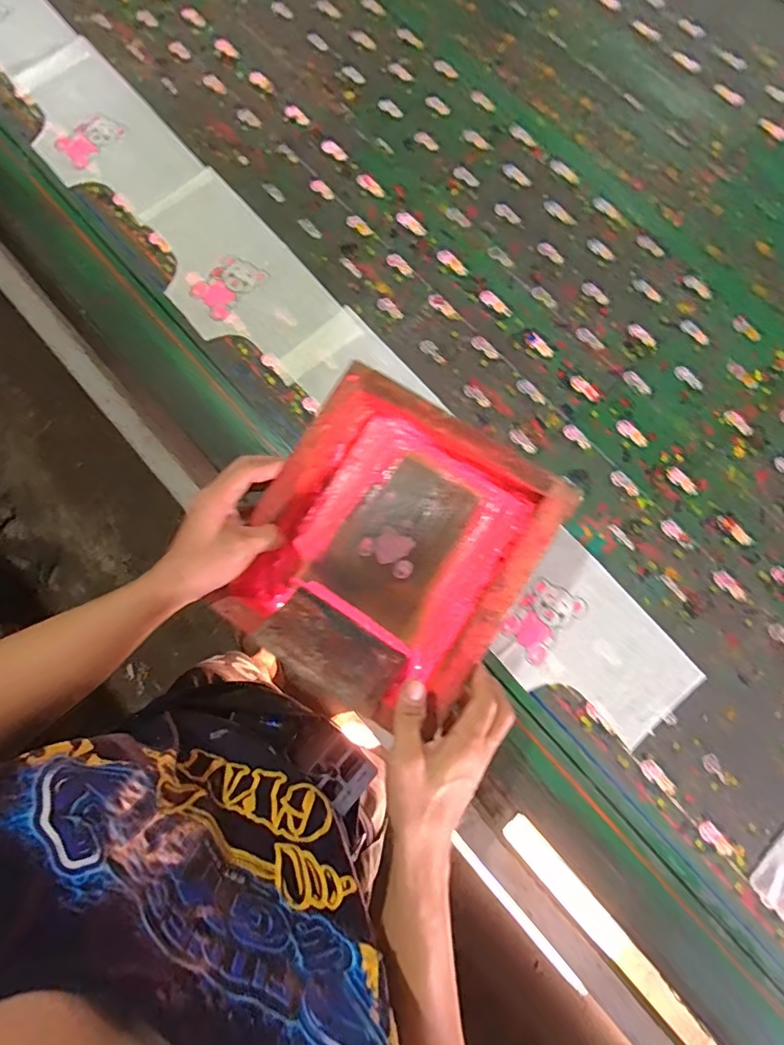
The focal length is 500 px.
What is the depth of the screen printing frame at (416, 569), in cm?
45.7
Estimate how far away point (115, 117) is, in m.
0.655
